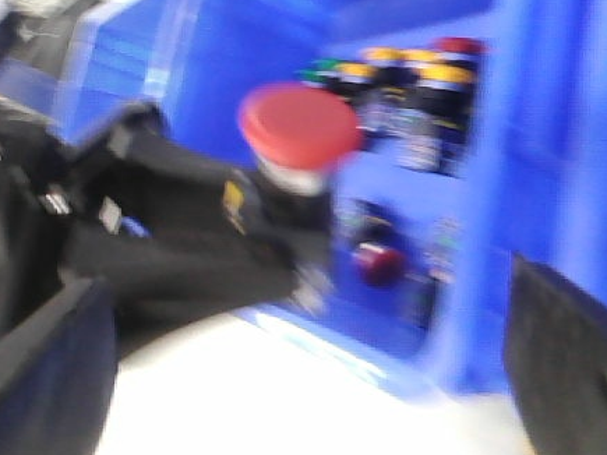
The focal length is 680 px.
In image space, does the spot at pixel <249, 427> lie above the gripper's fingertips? no
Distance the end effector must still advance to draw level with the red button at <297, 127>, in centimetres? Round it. 10 cm
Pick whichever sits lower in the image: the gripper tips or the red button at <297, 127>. the gripper tips
